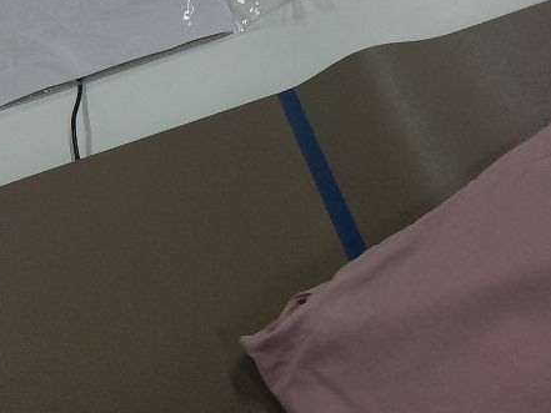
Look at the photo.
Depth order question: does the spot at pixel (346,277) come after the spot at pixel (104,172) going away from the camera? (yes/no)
no

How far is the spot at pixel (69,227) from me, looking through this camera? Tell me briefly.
It's 31.0 centimeters away.

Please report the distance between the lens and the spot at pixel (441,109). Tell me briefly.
Estimated at 31.6 centimeters.

